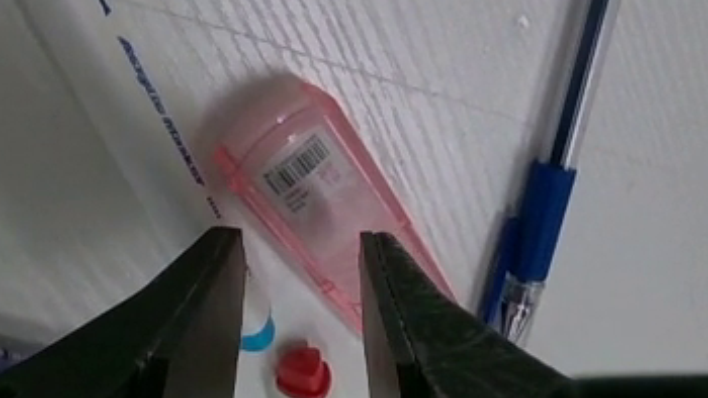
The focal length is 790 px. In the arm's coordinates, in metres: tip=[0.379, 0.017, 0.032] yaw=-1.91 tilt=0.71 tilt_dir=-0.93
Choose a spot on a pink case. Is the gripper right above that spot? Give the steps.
Pink case: pixel (294, 158)
Spot straight below the gripper: (280, 228)
Gap right in the image ≈ 0.002 m
Gap up in the image ≈ 0.015 m
Image right, in the arm's axes = (cos(yaw), sin(yaw)) = (cos(-1.91), sin(-1.91)) = (-0.333, -0.943)
Image up, in the arm's axes = (-sin(yaw), cos(yaw)) = (0.943, -0.333)
Move = gap right · image right + gap up · image up = 0.002 · (-0.333, -0.943) + 0.015 · (0.943, -0.333) = (0.013, -0.007) m
Target = tip + move = (0.379, 0.017) + (0.013, -0.007) = (0.392, 0.010) m
Length of the move = √(0.013² + (-0.007)²) = 0.015 m
Lined up (within 0.02 m)? 0.015 < 0.02, so yes
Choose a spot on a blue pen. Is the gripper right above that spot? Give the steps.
Blue pen: pixel (528, 237)
Spot straight below the gripper: (280, 228)
Gap right in the image ≈ 0.067 m
Gap up in the image ≈ -0.018 m
Image right, in the arm's axes = (cos(yaw), sin(yaw)) = (cos(-1.91), sin(-1.91)) = (-0.333, -0.943)
Image up, in the arm's axes = (-sin(yaw), cos(yaw)) = (0.943, -0.333)
Move = gap right · image right + gap up · image up = 0.067 · (-0.333, -0.943) + (-0.018) · (0.943, -0.333) = (-0.039, -0.057) m
Target = tip + move = (0.379, 0.017) + (-0.039, -0.057) = (0.340, -0.040) m
Length of the move = √((-0.039)² + (-0.057)²) = 0.069 m
Lined up (within 0.02 m)? 0.069 ≥ 0.02, so no
